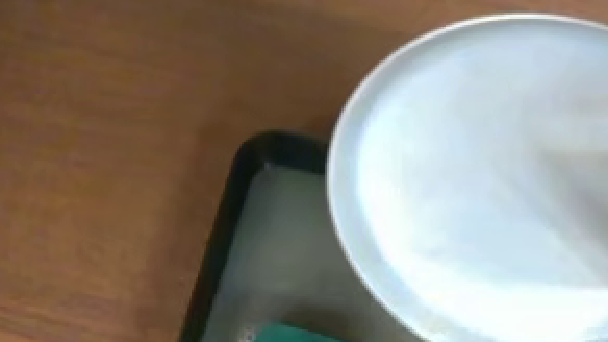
Query: If you stretched a string from pixel x=490, y=203 straight to pixel x=323, y=188, how long would it be?
[A] 6.2 in
[B] 4.1 in
[C] 9.4 in
Result: [A]
Query: Compute the depth of pixel x=323, y=188 in camera coordinates.
[A] 17.6 in
[B] 8.5 in
[C] 12.2 in
Result: [A]
Query: does the camera sit more than 20 in from pixel x=390, y=84
[A] Yes
[B] No
Result: [B]
Query: is pixel x=346, y=42 nearer to camera compared to pixel x=438, y=71
[A] Yes
[B] No
Result: [B]
Query: What is the true 3D distance from pixel x=346, y=42 to pixel x=390, y=84?
[A] 14.9 in
[B] 7.9 in
[C] 4.2 in
[D] 28.0 in
Result: [B]
Query: Is it pixel x=128, y=117 or pixel x=490, y=203 that's farther from the camera?
[A] pixel x=490, y=203
[B] pixel x=128, y=117
Result: [B]
Query: In this picture, how far from the camera is pixel x=294, y=201?
[A] 75.5 in
[B] 17.4 in
[C] 36.2 in
Result: [B]
